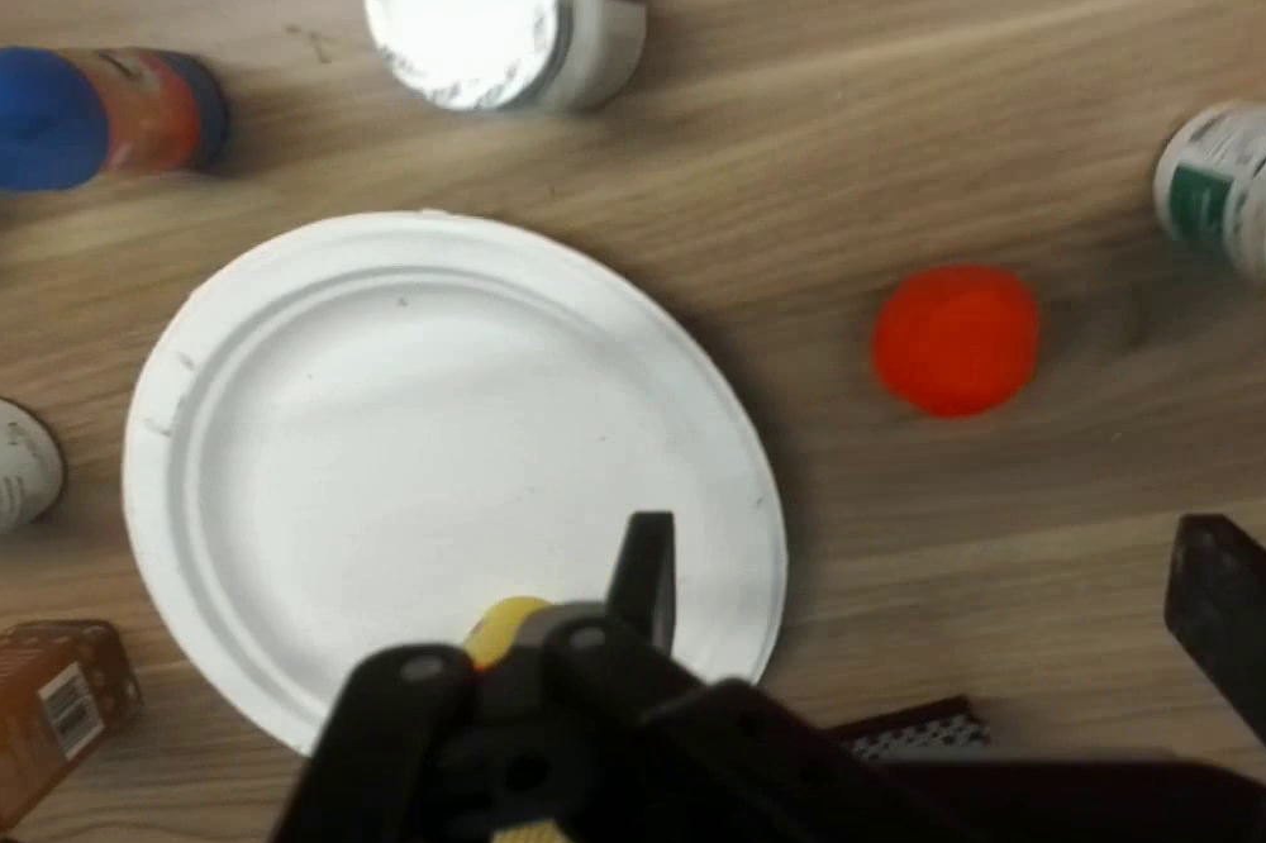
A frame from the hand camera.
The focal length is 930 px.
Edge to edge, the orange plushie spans 44 millimetres.
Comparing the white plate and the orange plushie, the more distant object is the white plate.
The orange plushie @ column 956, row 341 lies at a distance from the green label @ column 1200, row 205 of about 68 millimetres.
